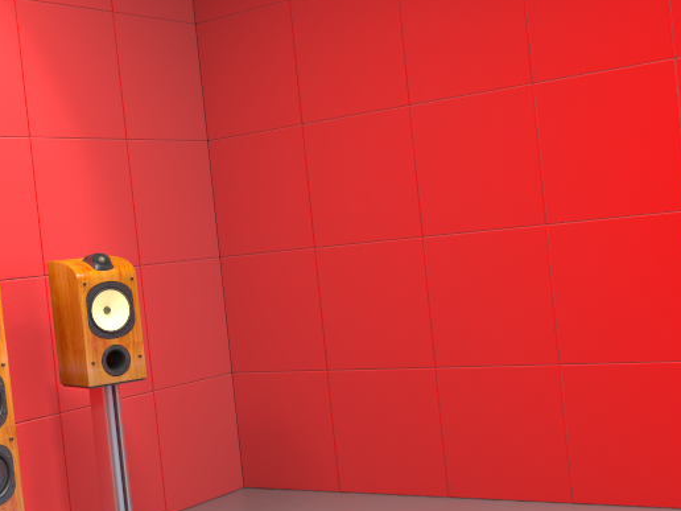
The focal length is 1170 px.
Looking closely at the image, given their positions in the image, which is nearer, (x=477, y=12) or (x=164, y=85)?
(x=477, y=12)

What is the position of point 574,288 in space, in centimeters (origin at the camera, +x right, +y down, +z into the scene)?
(82, 12, 414)

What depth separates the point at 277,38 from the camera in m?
4.77

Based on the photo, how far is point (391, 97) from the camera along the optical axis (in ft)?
14.7

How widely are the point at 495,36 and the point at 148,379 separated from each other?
1.86 m

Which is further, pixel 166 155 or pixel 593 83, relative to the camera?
pixel 166 155

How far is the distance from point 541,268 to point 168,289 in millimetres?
1509

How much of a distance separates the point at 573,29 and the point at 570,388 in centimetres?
125

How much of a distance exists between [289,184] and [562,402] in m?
1.42

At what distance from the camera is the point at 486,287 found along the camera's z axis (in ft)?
14.2

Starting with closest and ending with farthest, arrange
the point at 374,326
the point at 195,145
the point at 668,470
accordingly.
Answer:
the point at 668,470, the point at 374,326, the point at 195,145

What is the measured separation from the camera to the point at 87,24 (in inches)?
176

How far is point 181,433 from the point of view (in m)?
4.71

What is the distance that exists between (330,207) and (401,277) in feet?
1.38

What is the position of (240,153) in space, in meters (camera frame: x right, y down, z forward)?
(-0.42, -0.43, 4.91)

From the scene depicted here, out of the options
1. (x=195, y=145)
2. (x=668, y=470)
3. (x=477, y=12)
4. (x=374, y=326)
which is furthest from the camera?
(x=195, y=145)

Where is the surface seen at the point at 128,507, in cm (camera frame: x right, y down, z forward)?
(-68, 81, 372)

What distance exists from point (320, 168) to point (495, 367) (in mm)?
1068

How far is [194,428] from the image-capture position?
188 inches

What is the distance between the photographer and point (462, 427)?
14.5 feet

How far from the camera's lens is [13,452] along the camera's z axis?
3314 mm

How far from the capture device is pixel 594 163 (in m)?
4.07

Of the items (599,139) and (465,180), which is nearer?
(599,139)
